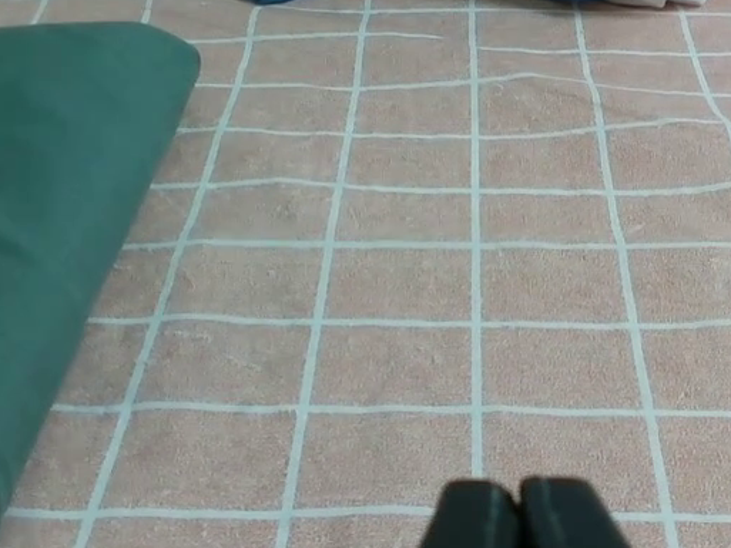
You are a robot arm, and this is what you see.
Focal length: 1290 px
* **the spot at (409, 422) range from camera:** 355 millimetres
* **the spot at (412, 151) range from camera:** 476 millimetres
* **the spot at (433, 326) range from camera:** 388 millimetres
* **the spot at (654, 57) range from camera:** 537 millimetres
